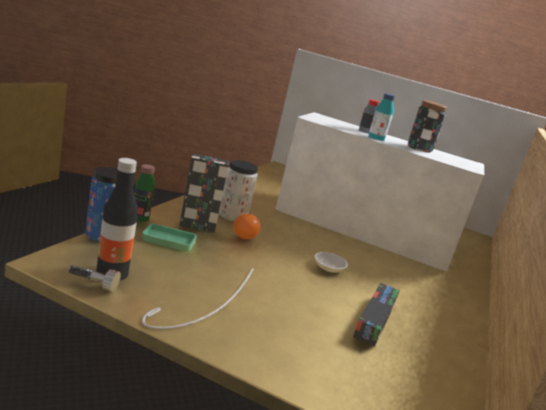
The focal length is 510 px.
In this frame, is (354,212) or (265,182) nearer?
(354,212)

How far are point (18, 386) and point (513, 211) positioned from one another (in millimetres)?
1806

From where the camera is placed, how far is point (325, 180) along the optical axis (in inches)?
57.06

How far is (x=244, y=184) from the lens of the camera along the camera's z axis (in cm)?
133.1

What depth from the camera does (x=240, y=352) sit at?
2.825 feet

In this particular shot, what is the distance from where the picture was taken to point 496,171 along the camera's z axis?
1710mm

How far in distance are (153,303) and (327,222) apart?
668mm

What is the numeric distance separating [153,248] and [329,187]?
1.802ft

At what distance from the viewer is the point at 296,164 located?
147.1cm

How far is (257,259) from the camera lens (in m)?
1.194

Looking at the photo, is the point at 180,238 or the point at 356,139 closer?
the point at 180,238

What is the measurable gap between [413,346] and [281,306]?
0.274 metres

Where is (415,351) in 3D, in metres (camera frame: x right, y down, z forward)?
(0.278, 0.284, 0.982)

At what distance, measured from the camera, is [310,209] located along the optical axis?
4.882 feet

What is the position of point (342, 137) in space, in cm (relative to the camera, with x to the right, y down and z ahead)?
(19.2, -18.5, 140.1)

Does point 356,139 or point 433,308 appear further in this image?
point 356,139

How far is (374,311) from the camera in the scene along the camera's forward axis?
1.011 meters
